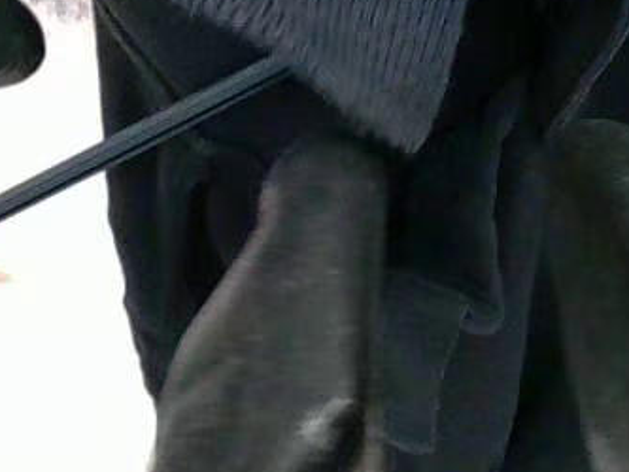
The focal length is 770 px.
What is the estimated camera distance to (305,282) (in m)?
0.064

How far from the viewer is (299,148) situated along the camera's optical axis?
0.283 ft

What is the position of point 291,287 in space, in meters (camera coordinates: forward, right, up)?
(0.063, -0.002, -0.004)

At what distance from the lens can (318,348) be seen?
59mm

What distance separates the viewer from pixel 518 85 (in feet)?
0.401

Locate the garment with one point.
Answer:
[469, 280]

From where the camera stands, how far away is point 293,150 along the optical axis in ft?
0.285

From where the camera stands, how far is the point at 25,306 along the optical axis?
2.945 ft

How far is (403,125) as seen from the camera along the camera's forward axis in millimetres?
87

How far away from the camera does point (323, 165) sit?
0.081 metres

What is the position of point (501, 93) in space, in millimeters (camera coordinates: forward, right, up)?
(121, 30, 23)
